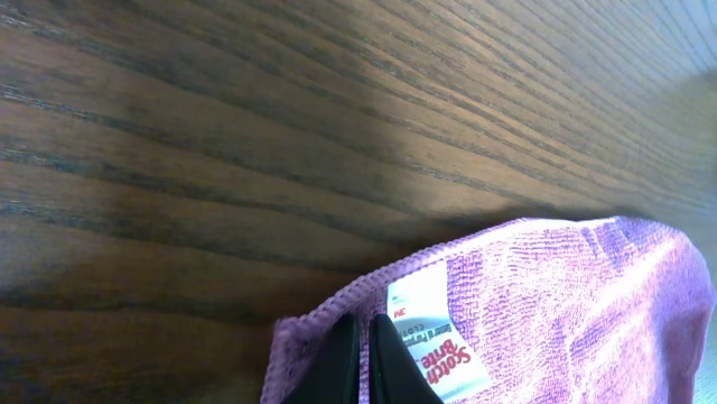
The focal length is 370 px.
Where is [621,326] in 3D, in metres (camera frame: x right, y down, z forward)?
(0.134, 0.063, 0.186)

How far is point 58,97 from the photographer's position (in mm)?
65

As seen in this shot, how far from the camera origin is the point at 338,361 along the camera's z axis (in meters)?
0.067

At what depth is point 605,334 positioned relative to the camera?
176mm

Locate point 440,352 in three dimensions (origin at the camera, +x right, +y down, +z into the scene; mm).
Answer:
(25, 48, 116)

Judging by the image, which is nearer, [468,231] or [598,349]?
[468,231]

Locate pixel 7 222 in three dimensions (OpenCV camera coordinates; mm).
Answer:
(-61, 3, 62)

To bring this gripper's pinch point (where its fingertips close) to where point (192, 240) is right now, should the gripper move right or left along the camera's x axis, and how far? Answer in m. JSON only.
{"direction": "left", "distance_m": 0.036}

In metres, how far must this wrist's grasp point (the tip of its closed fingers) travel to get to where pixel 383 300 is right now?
0.012

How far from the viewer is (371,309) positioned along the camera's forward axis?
10.0cm

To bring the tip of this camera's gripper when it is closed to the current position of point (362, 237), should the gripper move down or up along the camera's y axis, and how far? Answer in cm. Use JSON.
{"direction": "up", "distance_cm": 2.4}

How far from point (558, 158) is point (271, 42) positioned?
0.139 m

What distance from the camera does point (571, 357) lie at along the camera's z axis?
0.159 meters

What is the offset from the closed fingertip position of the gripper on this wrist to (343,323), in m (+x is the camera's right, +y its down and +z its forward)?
(-0.003, -0.005, -0.010)

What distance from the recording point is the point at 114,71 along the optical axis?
7.0cm

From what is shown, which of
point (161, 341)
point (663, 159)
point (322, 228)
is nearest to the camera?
point (161, 341)

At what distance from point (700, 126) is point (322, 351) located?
0.375 metres

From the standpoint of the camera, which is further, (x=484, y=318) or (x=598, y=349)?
(x=598, y=349)

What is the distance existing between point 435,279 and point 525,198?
0.214 ft

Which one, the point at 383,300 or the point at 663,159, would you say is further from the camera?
the point at 663,159

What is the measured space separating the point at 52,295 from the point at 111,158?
27mm

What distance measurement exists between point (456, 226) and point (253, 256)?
0.235 feet

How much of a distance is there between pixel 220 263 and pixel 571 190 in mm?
163

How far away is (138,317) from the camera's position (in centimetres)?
7.3

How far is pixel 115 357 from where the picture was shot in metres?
0.071

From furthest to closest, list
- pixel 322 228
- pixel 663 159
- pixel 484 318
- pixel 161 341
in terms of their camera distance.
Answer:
pixel 663 159, pixel 484 318, pixel 322 228, pixel 161 341

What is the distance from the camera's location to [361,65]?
103mm
